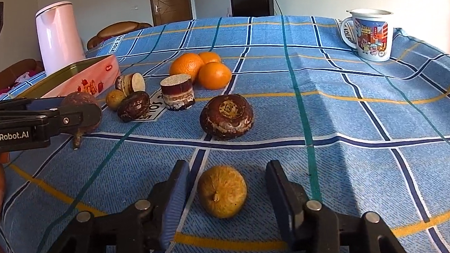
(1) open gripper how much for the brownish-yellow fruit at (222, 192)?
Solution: I'd estimate 0.024 meters.
